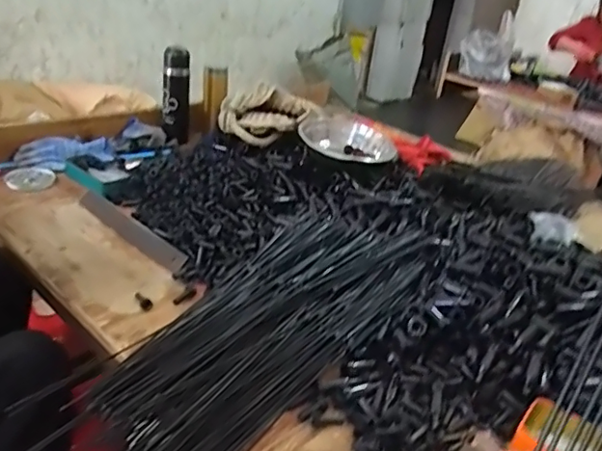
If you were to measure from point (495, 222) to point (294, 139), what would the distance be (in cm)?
52.0

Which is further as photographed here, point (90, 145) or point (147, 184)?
point (90, 145)

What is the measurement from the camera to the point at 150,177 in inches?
42.14

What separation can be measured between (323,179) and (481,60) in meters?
1.587

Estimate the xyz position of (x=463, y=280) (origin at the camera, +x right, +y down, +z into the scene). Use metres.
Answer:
(0.241, 0.082, 0.799)

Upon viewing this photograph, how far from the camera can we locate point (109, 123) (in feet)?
4.045

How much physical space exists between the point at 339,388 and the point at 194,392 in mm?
174

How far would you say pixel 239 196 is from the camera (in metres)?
1.062

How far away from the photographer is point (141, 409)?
0.598m

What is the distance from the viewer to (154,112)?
131.4 cm

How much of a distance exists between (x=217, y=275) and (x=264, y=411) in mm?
273

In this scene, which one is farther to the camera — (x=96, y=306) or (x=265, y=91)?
(x=265, y=91)

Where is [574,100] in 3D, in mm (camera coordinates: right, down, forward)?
(1105, -505, 2176)

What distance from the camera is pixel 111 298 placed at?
78.5 cm

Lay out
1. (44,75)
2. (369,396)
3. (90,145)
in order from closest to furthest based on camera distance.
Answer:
(369,396)
(90,145)
(44,75)

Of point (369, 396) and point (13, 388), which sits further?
point (13, 388)

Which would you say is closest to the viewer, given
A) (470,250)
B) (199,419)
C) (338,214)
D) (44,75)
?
(199,419)

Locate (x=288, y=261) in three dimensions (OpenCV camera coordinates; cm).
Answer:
(-1.9, 5.7, 84.9)

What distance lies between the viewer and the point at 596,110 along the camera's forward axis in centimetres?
217.9

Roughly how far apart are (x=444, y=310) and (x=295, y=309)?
0.698 feet

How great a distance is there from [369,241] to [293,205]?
0.752 ft

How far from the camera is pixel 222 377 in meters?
0.640

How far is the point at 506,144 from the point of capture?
7.835ft
